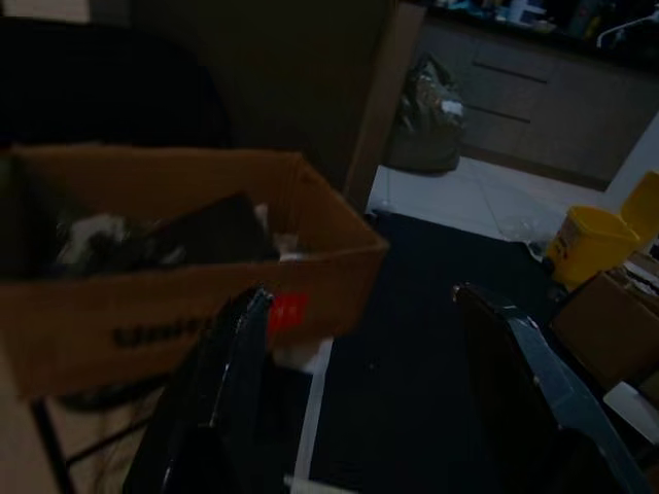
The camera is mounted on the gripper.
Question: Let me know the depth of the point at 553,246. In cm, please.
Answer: The point at 553,246 sits about 177 centimetres away.

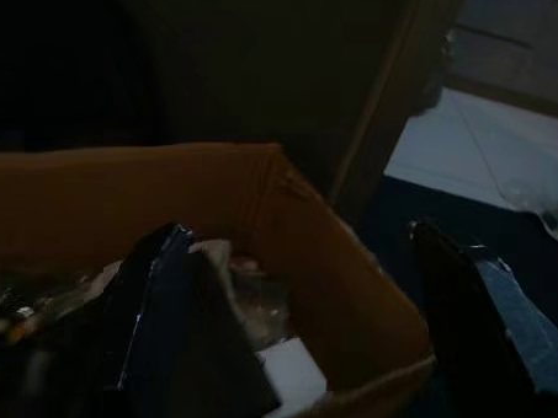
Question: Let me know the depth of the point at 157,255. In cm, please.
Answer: The point at 157,255 sits about 9 centimetres away.

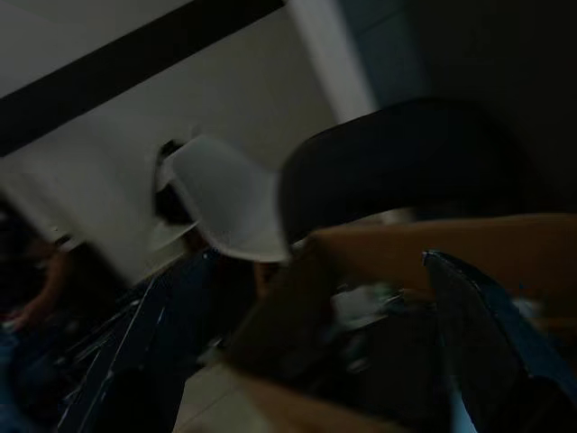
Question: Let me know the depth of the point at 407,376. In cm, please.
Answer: The point at 407,376 sits about 38 centimetres away.

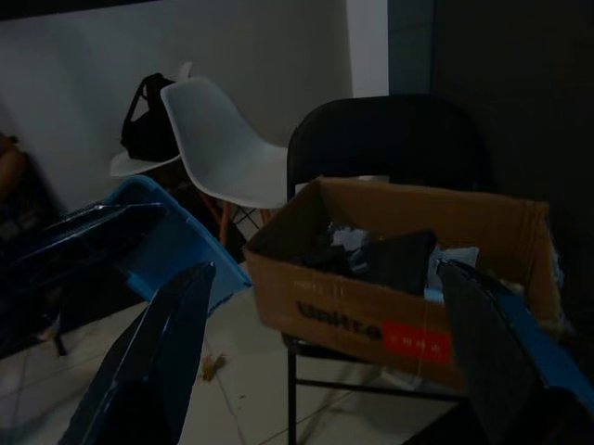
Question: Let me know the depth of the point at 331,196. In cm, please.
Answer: The point at 331,196 sits about 84 centimetres away.

